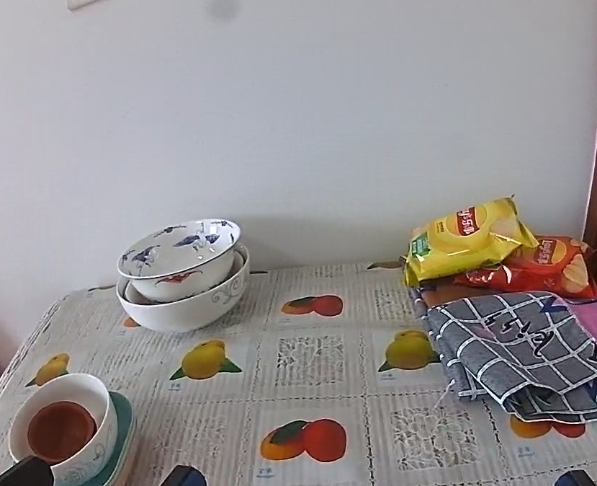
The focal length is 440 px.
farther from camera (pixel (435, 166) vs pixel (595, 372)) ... Pixel (435, 166).
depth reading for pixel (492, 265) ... 569 mm.
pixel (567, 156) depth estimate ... 644 mm.
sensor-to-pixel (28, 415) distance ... 379 mm.
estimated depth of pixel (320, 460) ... 371 mm.
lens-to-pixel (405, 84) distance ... 627 mm.
